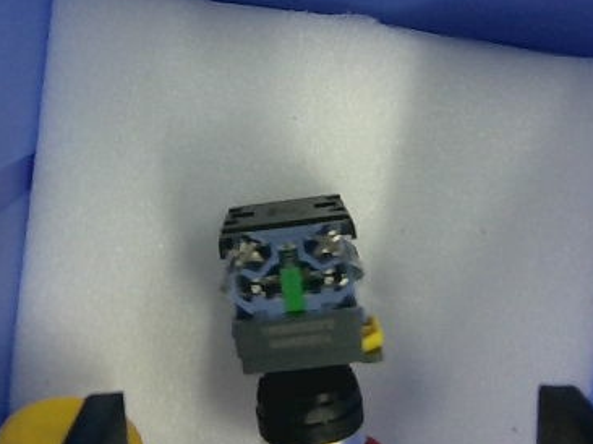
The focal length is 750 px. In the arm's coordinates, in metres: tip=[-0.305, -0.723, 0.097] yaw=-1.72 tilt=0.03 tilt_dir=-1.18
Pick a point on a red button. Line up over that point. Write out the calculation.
Red button: pixel (300, 375)
Where the gripper would land: (318, 367)
Gap right in the image ~ -0.004 m
Gap up in the image ~ -0.004 m
Image right, in the arm's axes = (cos(yaw), sin(yaw)) = (cos(-1.72), sin(-1.72)) = (-0.149, -0.989)
Image up, in the arm's axes = (-sin(yaw), cos(yaw)) = (0.989, -0.149)
Move = gap right * image right + gap up * image up = -0.004 * (-0.149, -0.989) + (-0.004) * (0.989, -0.149) = (-0.003, 0.005) m
Goal = tip + move = (-0.305, -0.723) + (-0.003, 0.005) = (-0.308, -0.718) m
Distance to move = sqrt((-0.003)**2 + 0.005**2) = 0.006 m
Lined up before the move (within 0.02 m)? 0.006 < 0.02, so yes
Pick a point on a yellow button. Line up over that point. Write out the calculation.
Yellow button: pixel (39, 438)
Where the gripper would land: (318, 367)
Gap right in the image ~ -0.072 m
Gap up in the image ~ -0.020 m
Image right, in the arm's axes = (cos(yaw), sin(yaw)) = (cos(-1.72), sin(-1.72)) = (-0.149, -0.989)
Image up, in the arm's axes = (-sin(yaw), cos(yaw)) = (0.989, -0.149)
Move = gap right * image right + gap up * image up = -0.072 * (-0.149, -0.989) + (-0.020) * (0.989, -0.149) = (-0.009, 0.074) m
Goal = tip + move = (-0.305, -0.723) + (-0.009, 0.074) = (-0.314, -0.649) m
Distance to move = sqrt((-0.009)**2 + 0.074**2) = 0.075 m
Lined up before the move (within 0.02 m)? 0.075 >= 0.02, so no
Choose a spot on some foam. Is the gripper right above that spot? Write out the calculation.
Foam: pixel (431, 174)
Where the gripper would land: (318, 367)
Gap right in the image ~ 0.035 m
Gap up in the image ~ 0.044 m
Image right, in the arm's axes = (cos(yaw), sin(yaw)) = (cos(-1.72), sin(-1.72)) = (-0.149, -0.989)
Image up, in the arm's axes = (-sin(yaw), cos(yaw)) = (0.989, -0.149)
Move = gap right * image right + gap up * image up = 0.035 * (-0.149, -0.989) + 0.044 * (0.989, -0.149) = (0.038, -0.041) m
Goal = tip + move = (-0.305, -0.723) + (0.038, -0.041) = (-0.267, -0.764) m
Distance to move = sqrt(0.038**2 + (-0.041)**2) = 0.056 m
Lined up (within 0.02 m)? 0.056 >= 0.02, so no
